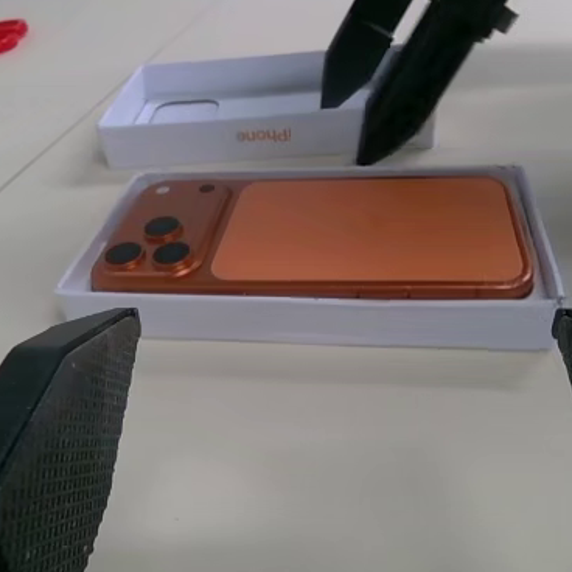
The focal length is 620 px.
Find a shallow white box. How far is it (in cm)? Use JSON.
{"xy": [306, 320], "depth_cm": 20.5}
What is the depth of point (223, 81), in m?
0.39
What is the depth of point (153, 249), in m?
0.23
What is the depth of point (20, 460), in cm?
6.1
